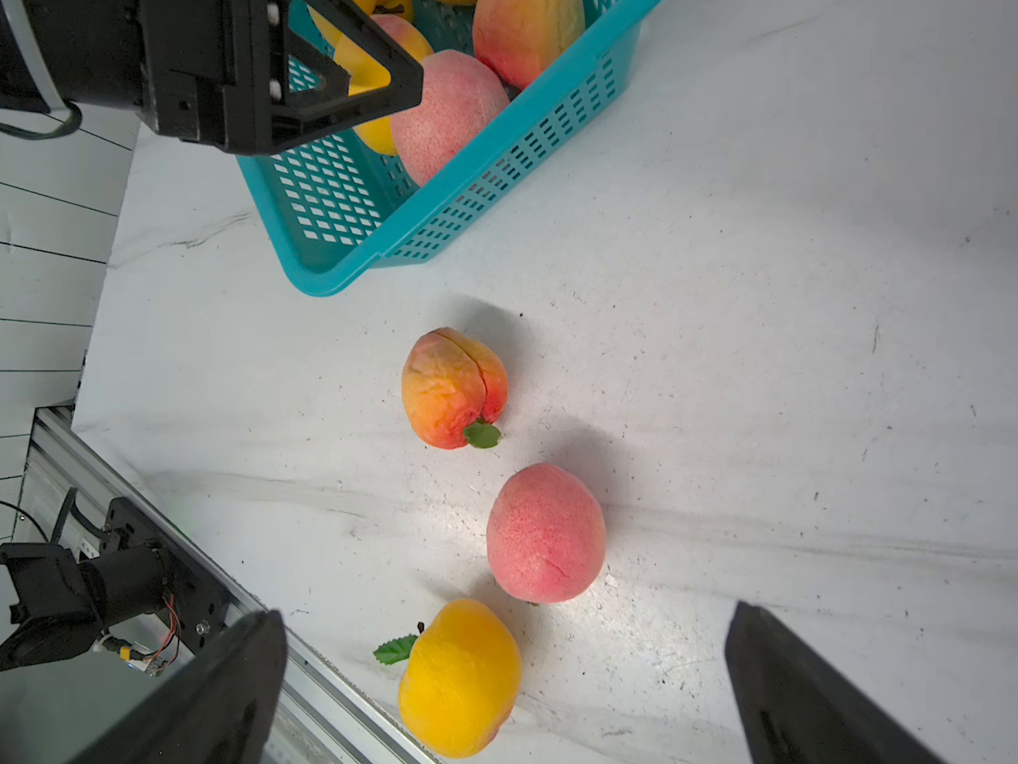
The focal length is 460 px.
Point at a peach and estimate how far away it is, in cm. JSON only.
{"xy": [544, 524], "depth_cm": 25.3}
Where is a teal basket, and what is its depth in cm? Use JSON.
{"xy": [347, 212], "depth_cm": 33.7}
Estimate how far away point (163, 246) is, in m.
0.502
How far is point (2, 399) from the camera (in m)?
0.567
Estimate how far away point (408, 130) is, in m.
0.278
